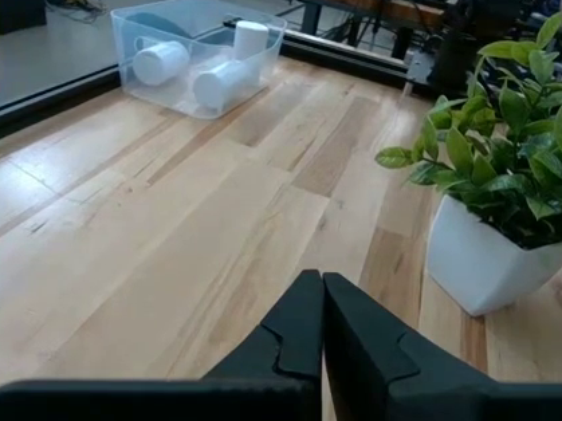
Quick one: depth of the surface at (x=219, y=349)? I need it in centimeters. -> 24.9
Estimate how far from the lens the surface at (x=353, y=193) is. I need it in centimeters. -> 41.4
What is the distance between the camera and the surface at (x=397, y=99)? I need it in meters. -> 0.665
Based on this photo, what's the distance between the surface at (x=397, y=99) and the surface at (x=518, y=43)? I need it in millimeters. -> 420
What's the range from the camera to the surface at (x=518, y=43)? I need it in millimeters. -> 253
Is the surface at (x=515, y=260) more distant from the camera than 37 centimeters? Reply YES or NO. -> NO.
